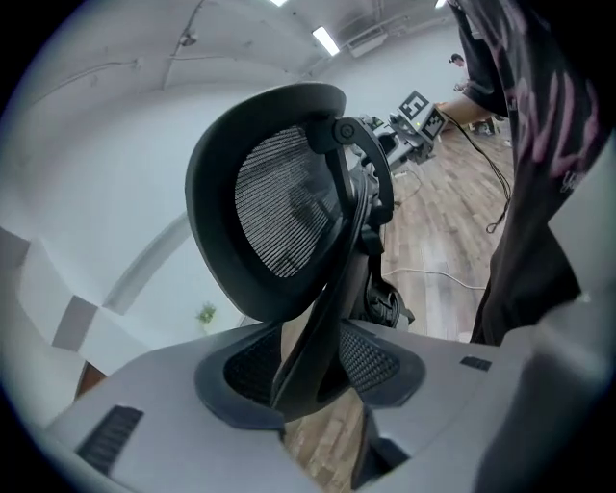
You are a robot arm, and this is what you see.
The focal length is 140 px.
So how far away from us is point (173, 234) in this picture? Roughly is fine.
The camera is 3 ft from point (173, 234).

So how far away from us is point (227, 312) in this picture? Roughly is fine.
The camera is 3 ft from point (227, 312).

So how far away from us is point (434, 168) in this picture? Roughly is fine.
The camera is 6 ft from point (434, 168).

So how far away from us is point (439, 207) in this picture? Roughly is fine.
The camera is 4 ft from point (439, 207).

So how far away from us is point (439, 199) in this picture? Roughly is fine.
The camera is 4 ft from point (439, 199).

